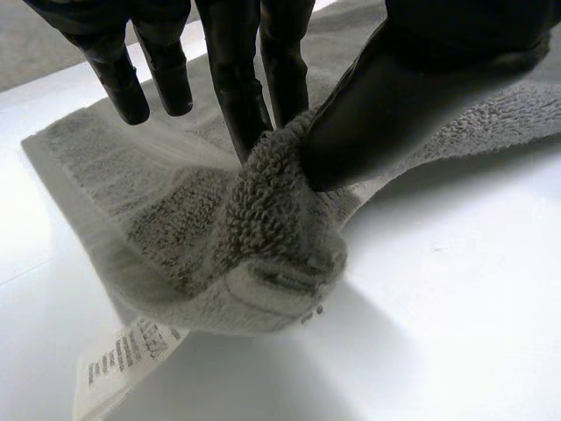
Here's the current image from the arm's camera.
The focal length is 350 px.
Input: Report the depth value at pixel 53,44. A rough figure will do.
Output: 0.59m
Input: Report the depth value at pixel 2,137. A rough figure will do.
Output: 0.44m
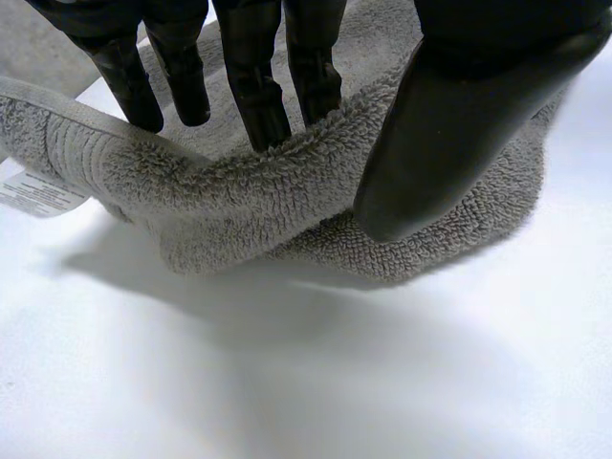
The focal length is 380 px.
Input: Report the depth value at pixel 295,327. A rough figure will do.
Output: 0.24m
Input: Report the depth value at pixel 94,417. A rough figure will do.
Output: 0.24m
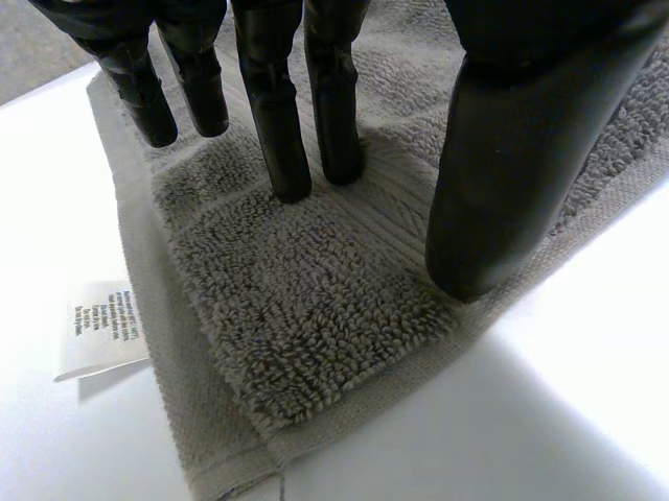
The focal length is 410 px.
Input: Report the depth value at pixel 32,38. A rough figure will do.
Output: 0.55m
